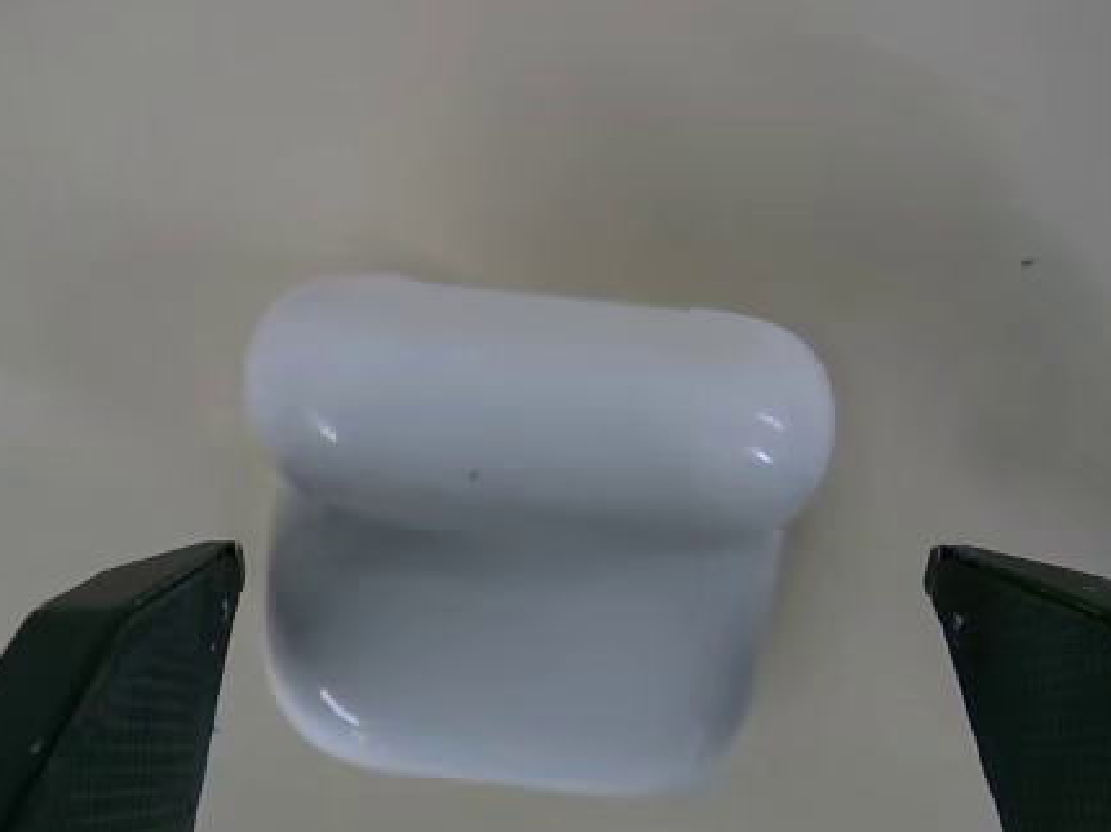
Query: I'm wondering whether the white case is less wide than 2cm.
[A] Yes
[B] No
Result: B
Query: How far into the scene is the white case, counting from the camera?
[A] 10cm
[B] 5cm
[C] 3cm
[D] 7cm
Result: A
